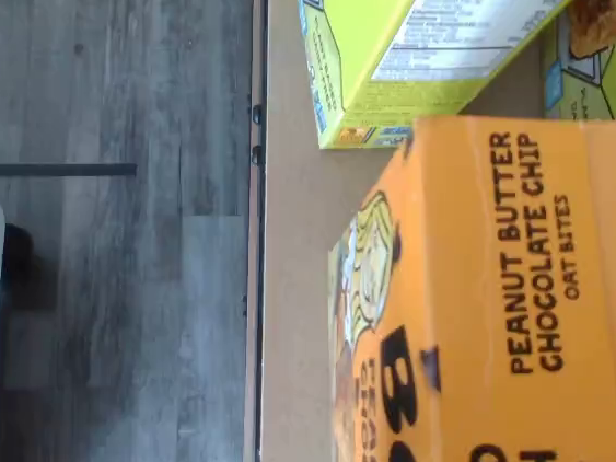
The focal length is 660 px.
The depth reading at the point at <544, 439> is 12 cm.
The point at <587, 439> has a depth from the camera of 12 cm.
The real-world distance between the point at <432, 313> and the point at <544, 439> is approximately 3 cm.
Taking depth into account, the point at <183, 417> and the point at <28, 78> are 57 cm apart.
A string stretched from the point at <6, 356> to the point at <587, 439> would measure 96 cm.
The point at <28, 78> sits 104 cm from the camera.
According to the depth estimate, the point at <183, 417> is 94 cm from the camera.
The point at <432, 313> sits 12 cm from the camera.
